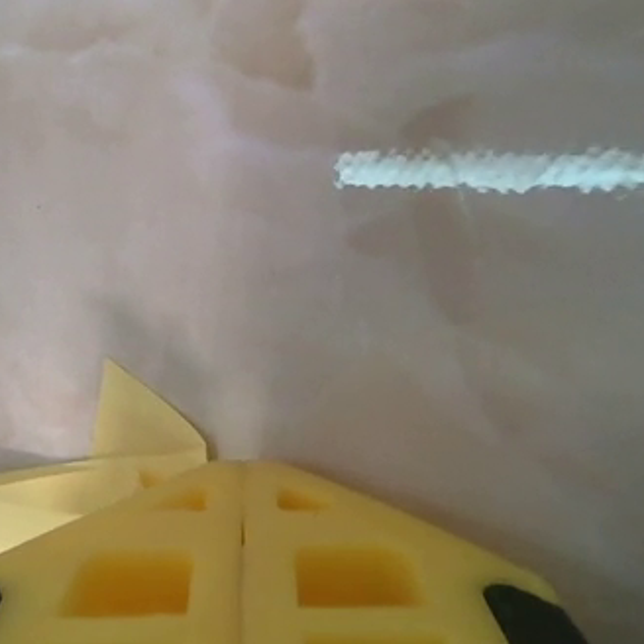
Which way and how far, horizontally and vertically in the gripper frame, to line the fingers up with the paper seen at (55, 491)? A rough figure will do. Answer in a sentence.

It's 3 centimeters left and 2 centimeters down in the gripper's frame.

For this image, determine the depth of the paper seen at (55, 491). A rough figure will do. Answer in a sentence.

That's 12 centimeters.

